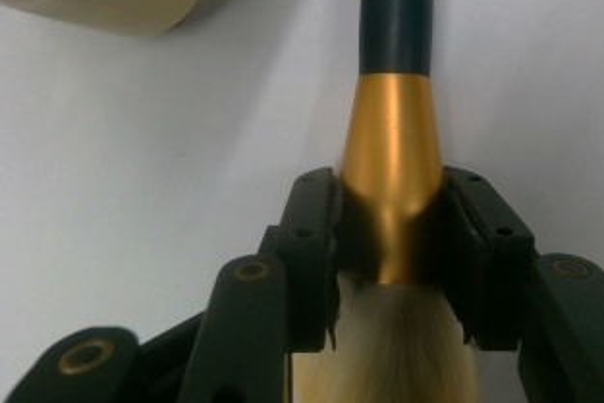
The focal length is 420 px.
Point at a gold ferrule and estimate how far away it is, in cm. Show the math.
Position in the image: (390, 164)
Edges: (390, 74), (390, 282)
Size in the image = 282 - 74 = 208 px
True size ≈ 4.0 cm
Depth = focal length × true size / size in the image = 420 × 4.0 / 208 = 8.1 cm
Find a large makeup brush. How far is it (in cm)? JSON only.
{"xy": [400, 363], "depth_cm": 7.8}
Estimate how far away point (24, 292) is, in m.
0.131
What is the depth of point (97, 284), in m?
0.127
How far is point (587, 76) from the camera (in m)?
0.103
